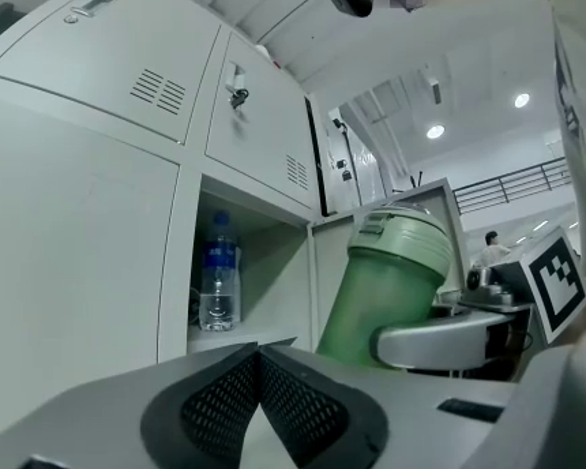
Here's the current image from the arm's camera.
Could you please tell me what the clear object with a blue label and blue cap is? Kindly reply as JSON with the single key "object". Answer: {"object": "water bottle"}
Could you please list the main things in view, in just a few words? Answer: Lockers, plastic bottle, green container, gripper, black-and-white marker, person, railing, ceiling lights
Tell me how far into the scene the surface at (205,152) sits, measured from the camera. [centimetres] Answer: 24.2 cm
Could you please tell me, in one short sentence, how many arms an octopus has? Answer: An octopus has eight arms.
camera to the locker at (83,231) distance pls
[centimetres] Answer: 11.8 cm
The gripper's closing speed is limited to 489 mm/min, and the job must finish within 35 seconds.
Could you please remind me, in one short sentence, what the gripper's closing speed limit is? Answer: The gripper's closing speed limit is 489 mm/min.
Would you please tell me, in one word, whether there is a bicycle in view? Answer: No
